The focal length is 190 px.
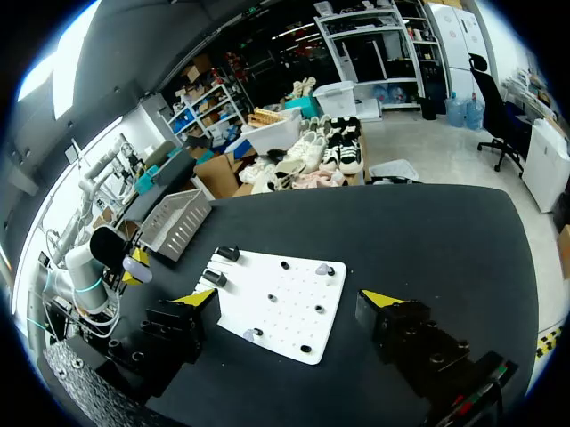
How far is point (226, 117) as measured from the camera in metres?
3.113

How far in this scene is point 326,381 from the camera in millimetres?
175

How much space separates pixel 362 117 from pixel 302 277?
127.2cm

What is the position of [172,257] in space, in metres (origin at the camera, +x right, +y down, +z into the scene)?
(-0.340, 0.100, 0.466)

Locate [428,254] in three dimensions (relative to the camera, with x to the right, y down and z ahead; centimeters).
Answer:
(21.4, 4.8, 22.7)

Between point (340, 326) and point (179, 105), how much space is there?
4.978m

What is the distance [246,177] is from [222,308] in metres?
0.924

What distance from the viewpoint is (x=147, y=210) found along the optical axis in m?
1.091

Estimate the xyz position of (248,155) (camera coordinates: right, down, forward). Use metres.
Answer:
(-0.463, -0.791, 2.043)

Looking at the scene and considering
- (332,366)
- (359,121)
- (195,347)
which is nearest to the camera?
(195,347)

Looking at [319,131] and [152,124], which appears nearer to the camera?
[319,131]

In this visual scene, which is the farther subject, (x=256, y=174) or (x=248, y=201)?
(x=256, y=174)

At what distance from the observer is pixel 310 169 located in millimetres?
898

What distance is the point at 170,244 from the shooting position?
45.8cm

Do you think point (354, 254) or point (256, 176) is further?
point (256, 176)

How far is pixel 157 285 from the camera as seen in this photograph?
0.449 m

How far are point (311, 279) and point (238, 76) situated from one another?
3.784m

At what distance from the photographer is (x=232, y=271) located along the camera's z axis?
13.97 inches

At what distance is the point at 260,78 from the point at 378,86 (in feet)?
7.483

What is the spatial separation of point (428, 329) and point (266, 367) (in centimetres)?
25.3

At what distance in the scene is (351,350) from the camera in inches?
7.57

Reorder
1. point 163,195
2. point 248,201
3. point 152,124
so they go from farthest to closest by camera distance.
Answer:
point 152,124, point 163,195, point 248,201

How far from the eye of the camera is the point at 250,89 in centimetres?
295.7
